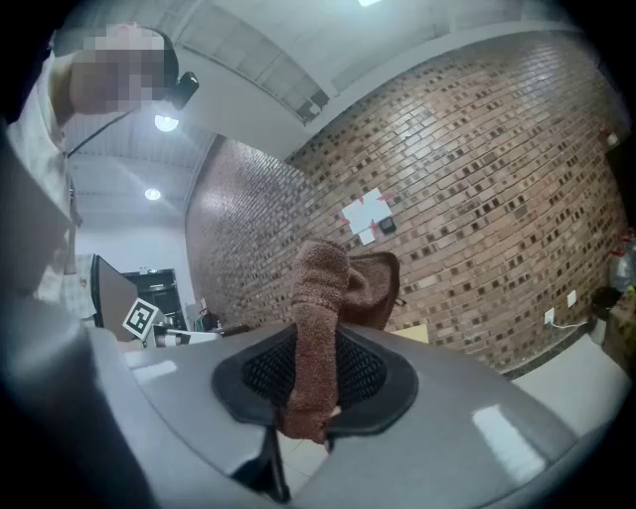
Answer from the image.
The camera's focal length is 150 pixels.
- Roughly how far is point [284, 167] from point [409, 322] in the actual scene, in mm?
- Close to 1753 millimetres.
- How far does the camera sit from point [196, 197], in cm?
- Point [196, 197] sits about 384.6 centimetres away.
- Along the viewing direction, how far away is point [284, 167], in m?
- Point [284, 167] sits about 1.443 metres away.
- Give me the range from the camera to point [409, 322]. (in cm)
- About 83.9 centimetres from the camera.
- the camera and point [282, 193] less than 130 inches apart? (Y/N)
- Y
